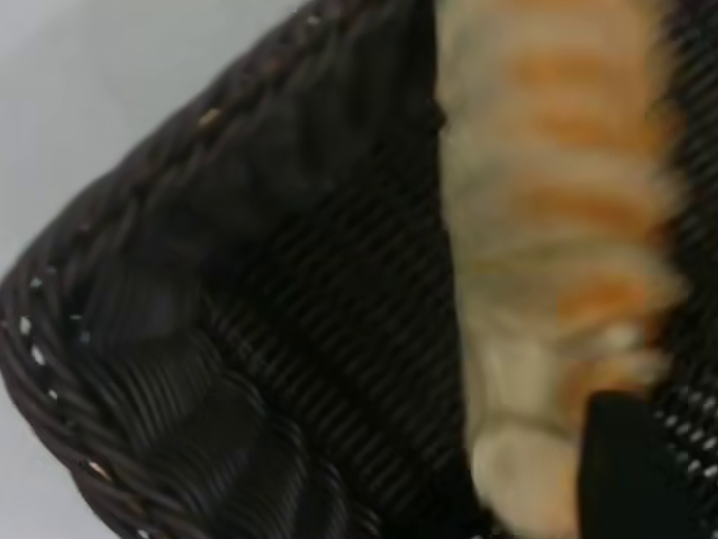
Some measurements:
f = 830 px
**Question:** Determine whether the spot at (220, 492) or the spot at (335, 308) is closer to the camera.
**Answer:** The spot at (220, 492)

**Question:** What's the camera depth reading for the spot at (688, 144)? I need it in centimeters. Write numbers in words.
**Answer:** Thirty-one centimetres

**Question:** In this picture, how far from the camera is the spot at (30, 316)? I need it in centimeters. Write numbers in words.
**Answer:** Twenty-one centimetres

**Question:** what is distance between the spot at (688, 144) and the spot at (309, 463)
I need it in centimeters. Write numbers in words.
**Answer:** Eighteen centimetres

